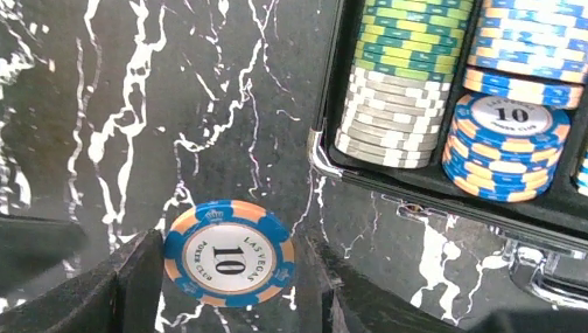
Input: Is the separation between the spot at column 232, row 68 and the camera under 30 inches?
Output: yes
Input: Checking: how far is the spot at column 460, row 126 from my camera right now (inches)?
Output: 7.7 inches
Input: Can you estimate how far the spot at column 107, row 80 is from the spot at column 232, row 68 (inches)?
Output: 3.6 inches
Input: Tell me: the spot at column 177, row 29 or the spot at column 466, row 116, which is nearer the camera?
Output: the spot at column 466, row 116
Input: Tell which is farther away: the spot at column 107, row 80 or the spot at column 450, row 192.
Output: the spot at column 107, row 80
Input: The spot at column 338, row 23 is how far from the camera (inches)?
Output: 8.2 inches
